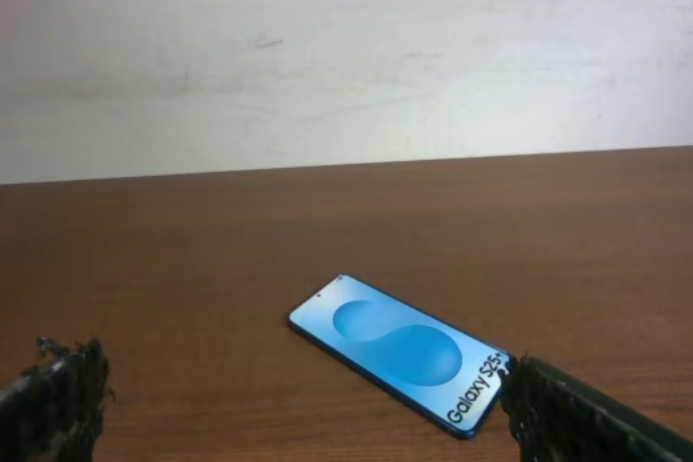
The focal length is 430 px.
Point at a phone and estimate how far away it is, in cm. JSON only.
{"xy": [417, 357], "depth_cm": 30.5}
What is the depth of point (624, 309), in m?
0.345
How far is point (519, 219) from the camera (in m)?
0.472
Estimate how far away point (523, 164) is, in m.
0.595
